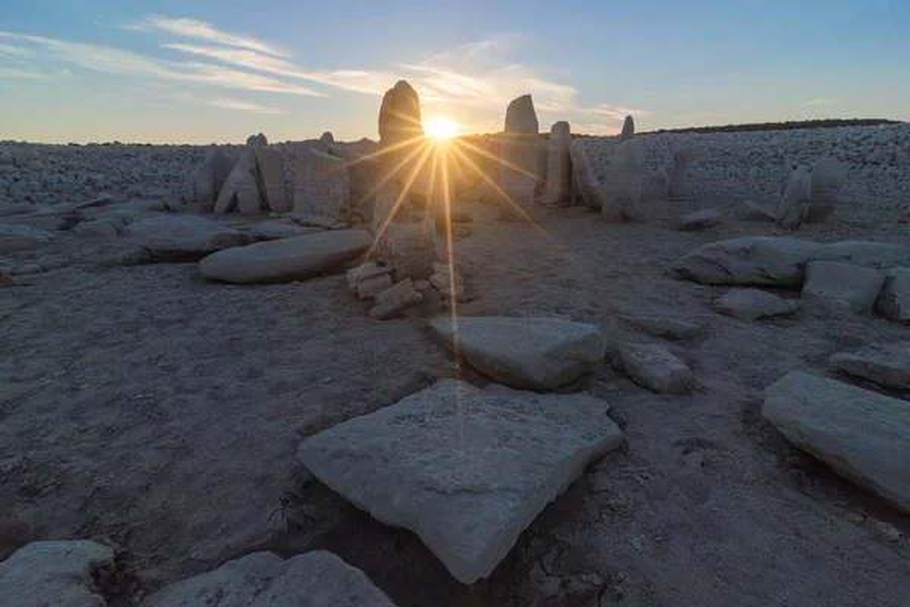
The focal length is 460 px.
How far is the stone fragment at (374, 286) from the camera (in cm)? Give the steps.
Edge pixels: (356, 291), (392, 280)
Physical span ≈ 34.6 cm
Apparent span = √((392 - 356)² + (291 - 280)²) = 38 px
Distance from the camera = focal length × physical span / apparent span = 460 × 34.6 / 38 = 418.8 cm
